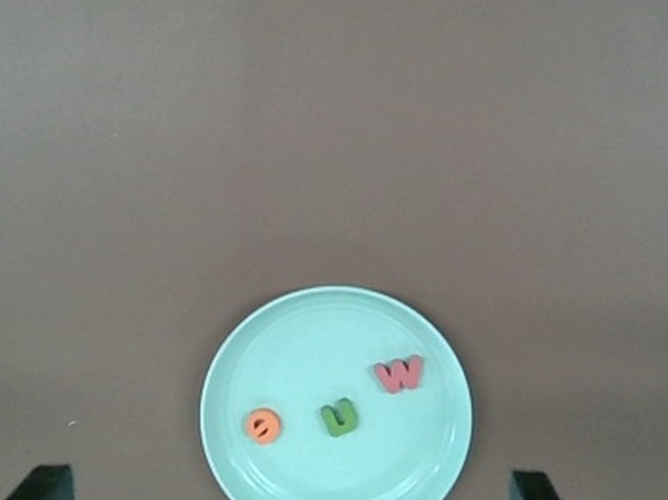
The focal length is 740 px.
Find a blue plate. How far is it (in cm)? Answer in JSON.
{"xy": [323, 491], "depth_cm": 56.3}
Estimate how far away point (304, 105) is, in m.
0.540
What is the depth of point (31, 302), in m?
0.559
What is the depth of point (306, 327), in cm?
54.8
